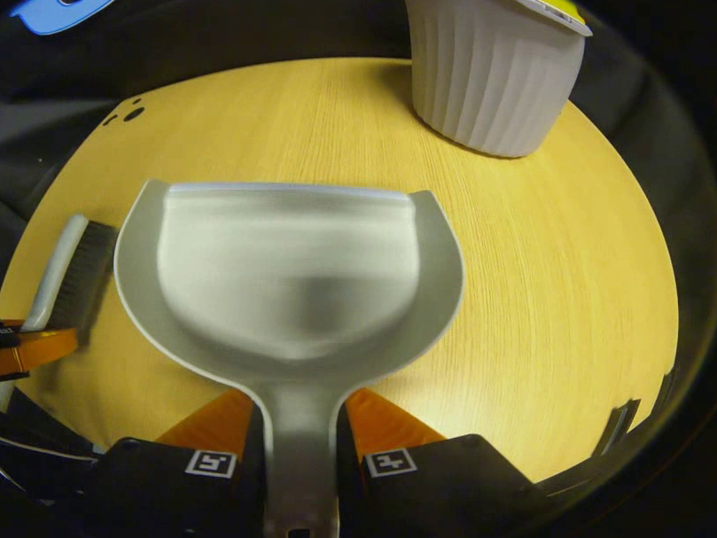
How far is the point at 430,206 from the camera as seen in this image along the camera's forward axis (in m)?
0.187

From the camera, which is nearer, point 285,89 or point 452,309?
point 452,309

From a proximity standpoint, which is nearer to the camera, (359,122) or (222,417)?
(222,417)

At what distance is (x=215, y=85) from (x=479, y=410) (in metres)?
0.610

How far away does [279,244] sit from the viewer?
175 millimetres

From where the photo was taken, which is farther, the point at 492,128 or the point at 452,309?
the point at 492,128

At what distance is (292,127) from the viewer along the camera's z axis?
0.288m

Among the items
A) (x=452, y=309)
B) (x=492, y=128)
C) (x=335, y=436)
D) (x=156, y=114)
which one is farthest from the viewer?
(x=156, y=114)

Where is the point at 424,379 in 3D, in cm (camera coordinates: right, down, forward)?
(4.9, 8.6, 18.1)

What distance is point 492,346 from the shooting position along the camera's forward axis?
0.192 m

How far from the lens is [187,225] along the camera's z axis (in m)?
0.161

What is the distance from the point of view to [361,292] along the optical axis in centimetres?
17.5

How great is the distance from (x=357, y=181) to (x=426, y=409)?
222 millimetres

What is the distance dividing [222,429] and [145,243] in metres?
0.133

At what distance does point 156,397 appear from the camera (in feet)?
0.511

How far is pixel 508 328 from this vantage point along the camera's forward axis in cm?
19.8

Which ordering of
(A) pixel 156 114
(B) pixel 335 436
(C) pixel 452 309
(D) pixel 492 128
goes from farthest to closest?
1. (A) pixel 156 114
2. (D) pixel 492 128
3. (C) pixel 452 309
4. (B) pixel 335 436

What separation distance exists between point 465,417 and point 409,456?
0.128 metres

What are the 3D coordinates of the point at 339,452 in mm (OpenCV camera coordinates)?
(-2, 73, 80)

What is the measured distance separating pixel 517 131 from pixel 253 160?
28.2cm

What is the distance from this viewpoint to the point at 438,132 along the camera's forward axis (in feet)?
0.950

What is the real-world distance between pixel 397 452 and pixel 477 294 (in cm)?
16.1

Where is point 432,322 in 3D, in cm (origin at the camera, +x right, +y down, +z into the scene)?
(4.1, 3.2, 14.8)
